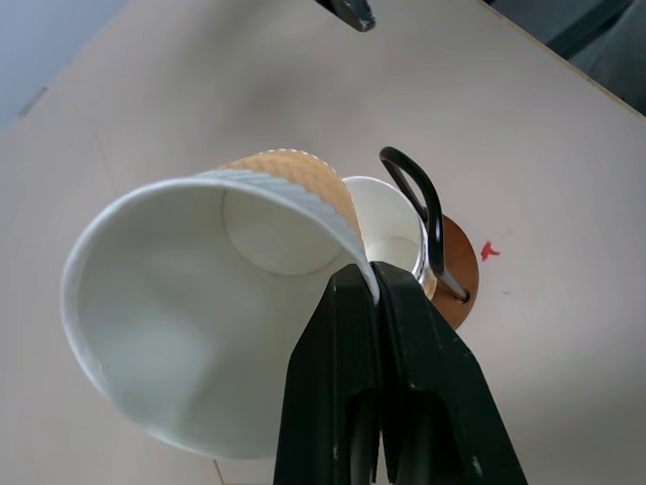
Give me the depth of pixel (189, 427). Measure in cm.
9
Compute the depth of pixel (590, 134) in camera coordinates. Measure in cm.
27
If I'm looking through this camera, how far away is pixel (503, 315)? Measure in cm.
26
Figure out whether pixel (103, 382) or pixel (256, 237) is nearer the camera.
pixel (103, 382)
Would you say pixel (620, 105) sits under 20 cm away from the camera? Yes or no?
no
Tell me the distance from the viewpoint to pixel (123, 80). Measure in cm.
49
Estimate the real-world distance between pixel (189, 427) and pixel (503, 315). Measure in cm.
22
